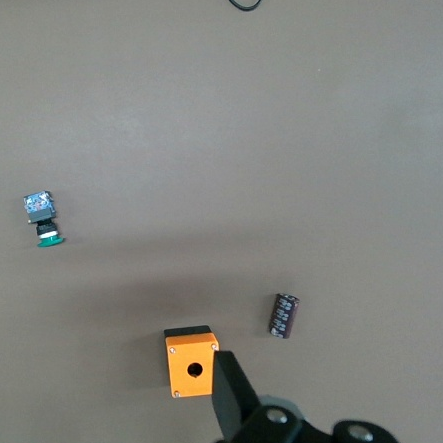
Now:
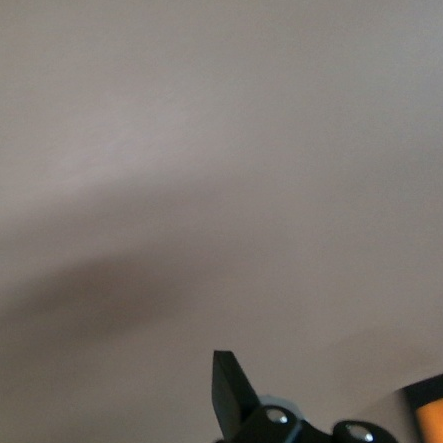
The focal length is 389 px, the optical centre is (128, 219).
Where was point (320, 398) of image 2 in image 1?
[108, 321]
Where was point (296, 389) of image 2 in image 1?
[92, 310]
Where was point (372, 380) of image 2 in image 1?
[146, 317]
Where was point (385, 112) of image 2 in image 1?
[185, 133]
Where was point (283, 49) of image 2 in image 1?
[122, 77]
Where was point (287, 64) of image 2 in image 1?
[123, 87]
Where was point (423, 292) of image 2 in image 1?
[192, 263]
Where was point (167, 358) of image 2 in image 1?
[8, 266]
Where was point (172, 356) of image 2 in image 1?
[11, 265]
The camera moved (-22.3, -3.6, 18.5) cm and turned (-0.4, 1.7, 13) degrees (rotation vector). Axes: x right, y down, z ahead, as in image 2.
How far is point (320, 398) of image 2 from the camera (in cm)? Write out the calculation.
Same point in image 1: (108, 321)
Lens distortion: small
Without the rotation = (108, 321) rotated by (0.4, -1.7, -13) degrees = (120, 321)
Shift in x = 120 - 320 = -200 px
Pixels from centre = 120 - 128 = -8 px
Depth = (focal length * move right - pixels from centre * move ahead) / shift = (389 * (-22.3) - (-8) * 18.5) / (-200) = (-8674.7 - (-148)) / (-200) = -8526.7 / (-200) = 42.6 cm
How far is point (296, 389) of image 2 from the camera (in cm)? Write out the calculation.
Same point in image 1: (92, 310)
Lens distortion: small
Without the rotation = (92, 310) rotated by (0.4, -1.7, -13) degrees = (102, 314)
Shift in x = 102 - 296 = -194 px
Pixels from centre = 102 - 128 = -26 px
Depth = (focal length * move right - pixels from centre * move ahead) / shift = (389 * (-22.3) - (-26) * 18.5) / (-194) = (-8674.7 - (-481)) / (-194) = -8193.7 / (-194) = 42.2 cm
